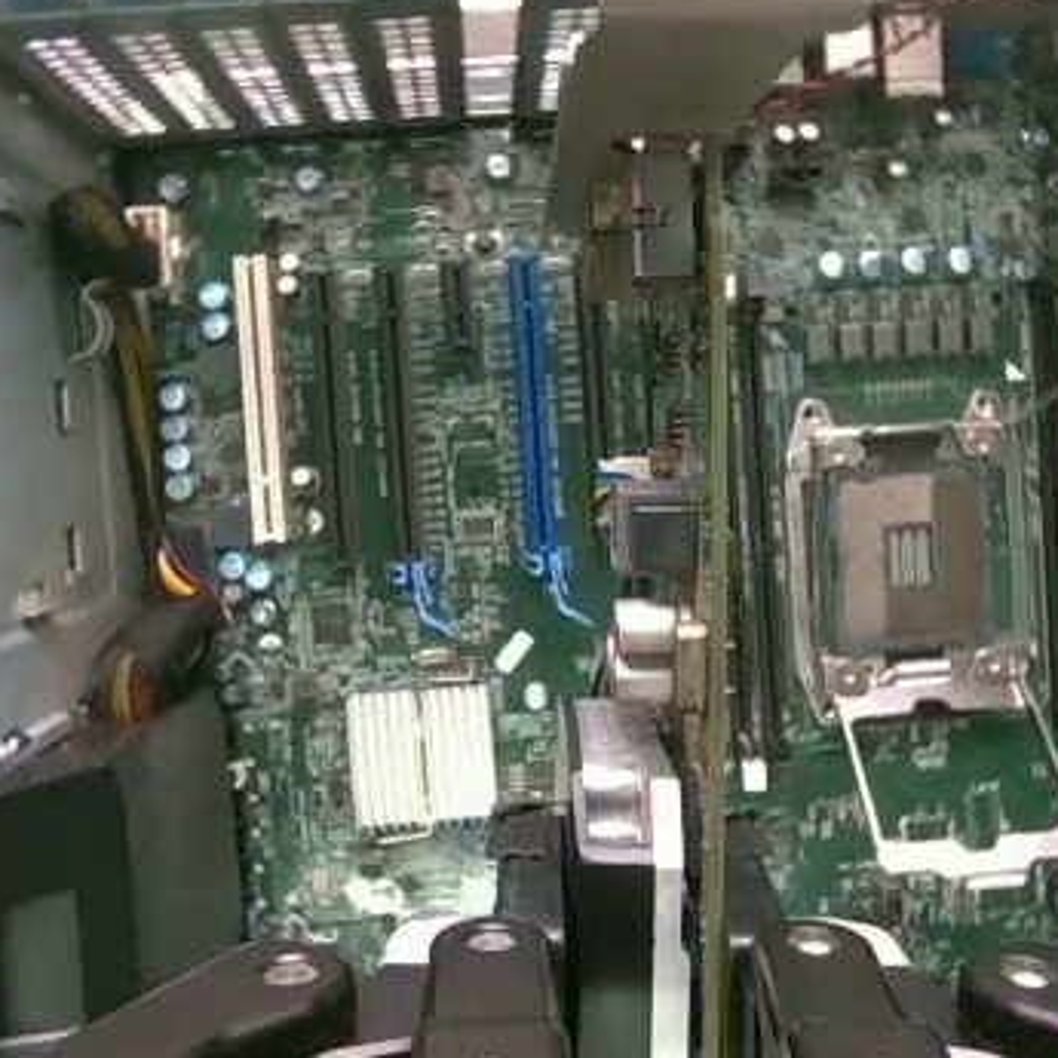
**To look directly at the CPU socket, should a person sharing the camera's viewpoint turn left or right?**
Right.

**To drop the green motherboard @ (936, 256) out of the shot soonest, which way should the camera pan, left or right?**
Left.

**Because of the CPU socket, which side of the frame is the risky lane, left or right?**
Right.

